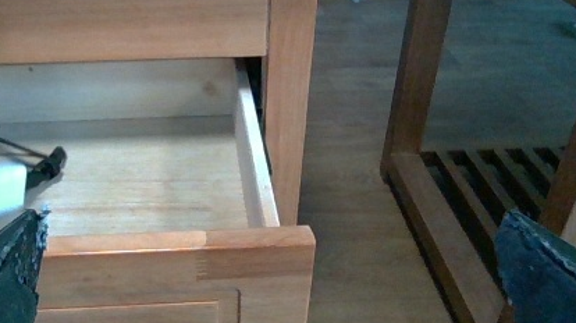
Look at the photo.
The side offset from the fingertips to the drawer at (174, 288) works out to 2.9 cm left.
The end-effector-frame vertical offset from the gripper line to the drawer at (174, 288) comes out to 16.3 cm down.
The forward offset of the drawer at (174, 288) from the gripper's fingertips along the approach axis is 12.8 cm.
